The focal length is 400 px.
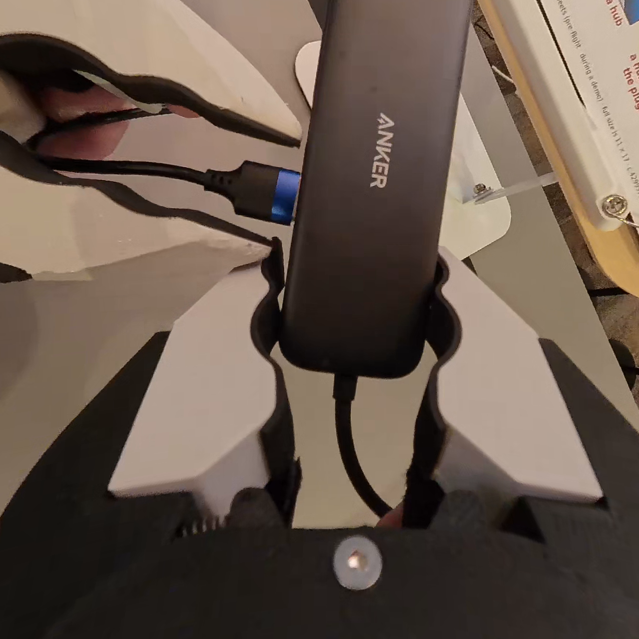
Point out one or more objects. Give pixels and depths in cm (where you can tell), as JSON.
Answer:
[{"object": "usb cable", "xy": [124, 164]}, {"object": "black hub", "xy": [382, 138], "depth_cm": 10.2}]

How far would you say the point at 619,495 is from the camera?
0.196ft

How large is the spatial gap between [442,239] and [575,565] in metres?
0.34

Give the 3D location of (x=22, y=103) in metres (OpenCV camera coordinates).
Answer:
(-0.085, -0.063, 0.120)

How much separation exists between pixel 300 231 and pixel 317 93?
0.04 meters

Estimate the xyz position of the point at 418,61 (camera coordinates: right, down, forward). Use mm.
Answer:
(27, -70, 100)

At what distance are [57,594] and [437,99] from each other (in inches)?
4.82

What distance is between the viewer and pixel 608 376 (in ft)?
1.43

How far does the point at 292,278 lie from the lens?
106 mm

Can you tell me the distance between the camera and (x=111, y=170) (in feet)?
0.41

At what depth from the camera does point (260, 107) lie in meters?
0.10

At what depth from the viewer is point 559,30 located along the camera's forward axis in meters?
0.18

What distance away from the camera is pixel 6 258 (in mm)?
99

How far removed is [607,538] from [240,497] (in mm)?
52

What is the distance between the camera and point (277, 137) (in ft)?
0.34
